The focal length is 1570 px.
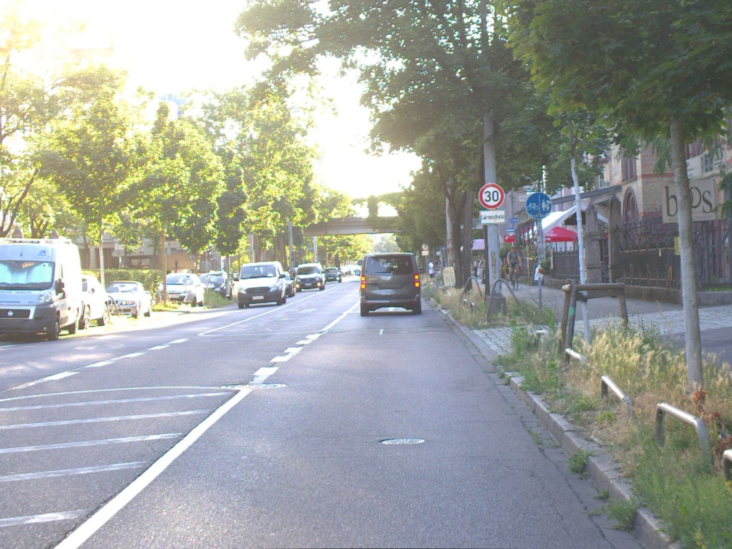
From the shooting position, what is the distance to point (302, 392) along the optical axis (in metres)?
18.4

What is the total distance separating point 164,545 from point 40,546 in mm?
703

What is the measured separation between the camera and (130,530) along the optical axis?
8907 millimetres

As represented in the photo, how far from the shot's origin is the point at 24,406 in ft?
56.0

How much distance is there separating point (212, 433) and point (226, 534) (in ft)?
17.2

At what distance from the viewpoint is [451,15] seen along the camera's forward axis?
3828cm

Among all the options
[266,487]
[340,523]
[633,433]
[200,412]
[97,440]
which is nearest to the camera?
[340,523]

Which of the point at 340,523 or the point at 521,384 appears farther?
the point at 521,384

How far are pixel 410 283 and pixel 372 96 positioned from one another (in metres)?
7.06

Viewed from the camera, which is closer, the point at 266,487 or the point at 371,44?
the point at 266,487

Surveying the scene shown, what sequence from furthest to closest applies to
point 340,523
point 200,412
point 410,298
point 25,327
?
point 410,298, point 25,327, point 200,412, point 340,523

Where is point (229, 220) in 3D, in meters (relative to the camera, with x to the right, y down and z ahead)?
(-6.58, -2.58, 75.74)

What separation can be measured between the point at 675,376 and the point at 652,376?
75 centimetres

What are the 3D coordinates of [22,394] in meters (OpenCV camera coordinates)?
(-4.11, 1.42, 18.79)

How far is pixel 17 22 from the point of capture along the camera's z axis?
65.7 metres

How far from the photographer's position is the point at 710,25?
990cm

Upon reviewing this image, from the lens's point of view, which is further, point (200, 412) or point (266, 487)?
point (200, 412)

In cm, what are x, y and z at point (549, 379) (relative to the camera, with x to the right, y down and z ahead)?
(189, 108, 1612)

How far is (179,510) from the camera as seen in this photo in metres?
9.60

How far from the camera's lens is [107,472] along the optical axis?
37.5 ft

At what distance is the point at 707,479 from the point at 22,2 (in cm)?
5970

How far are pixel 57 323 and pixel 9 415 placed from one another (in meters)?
22.5

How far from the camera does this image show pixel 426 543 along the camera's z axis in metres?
8.50
